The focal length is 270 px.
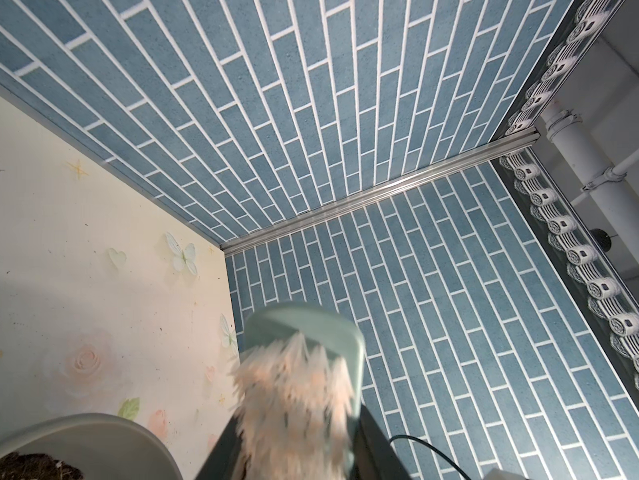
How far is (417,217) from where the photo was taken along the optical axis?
0.793m

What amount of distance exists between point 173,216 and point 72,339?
1.192 ft

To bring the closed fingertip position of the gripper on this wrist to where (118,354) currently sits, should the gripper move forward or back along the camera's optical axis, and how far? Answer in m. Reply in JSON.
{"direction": "forward", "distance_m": 0.265}

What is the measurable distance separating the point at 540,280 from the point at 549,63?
17.35 inches

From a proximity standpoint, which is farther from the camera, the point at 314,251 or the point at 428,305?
the point at 314,251

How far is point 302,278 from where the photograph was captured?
31.03 inches

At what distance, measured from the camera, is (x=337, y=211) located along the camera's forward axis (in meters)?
0.826

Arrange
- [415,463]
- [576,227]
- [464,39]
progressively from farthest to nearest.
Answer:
[576,227]
[415,463]
[464,39]

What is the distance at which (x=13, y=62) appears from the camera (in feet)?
1.039

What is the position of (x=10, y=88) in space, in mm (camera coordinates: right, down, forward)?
(-403, -186, 335)

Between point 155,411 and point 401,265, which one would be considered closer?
point 155,411

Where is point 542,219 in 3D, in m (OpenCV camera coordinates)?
(0.560, -0.045, 0.725)

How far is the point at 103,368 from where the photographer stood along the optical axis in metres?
0.328

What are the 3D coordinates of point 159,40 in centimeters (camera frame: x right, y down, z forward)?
(-20.9, -24.1, 35.0)

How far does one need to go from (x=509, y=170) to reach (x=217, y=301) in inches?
33.89

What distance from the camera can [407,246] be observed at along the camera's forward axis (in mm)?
772

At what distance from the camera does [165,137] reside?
0.468m

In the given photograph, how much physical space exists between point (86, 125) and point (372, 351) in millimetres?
725

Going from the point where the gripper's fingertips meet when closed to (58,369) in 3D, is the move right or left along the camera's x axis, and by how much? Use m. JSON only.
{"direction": "left", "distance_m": 0.292}

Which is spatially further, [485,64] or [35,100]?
[485,64]

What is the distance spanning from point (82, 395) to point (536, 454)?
83.6 centimetres

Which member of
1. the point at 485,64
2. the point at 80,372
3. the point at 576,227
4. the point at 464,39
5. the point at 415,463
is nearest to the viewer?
the point at 80,372

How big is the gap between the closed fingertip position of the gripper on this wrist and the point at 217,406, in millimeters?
573

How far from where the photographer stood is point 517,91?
2.146ft

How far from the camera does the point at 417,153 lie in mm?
748

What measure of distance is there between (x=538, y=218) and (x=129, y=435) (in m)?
0.906

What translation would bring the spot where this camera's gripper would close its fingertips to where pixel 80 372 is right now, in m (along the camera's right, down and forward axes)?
(-0.285, 0.094, 0.207)
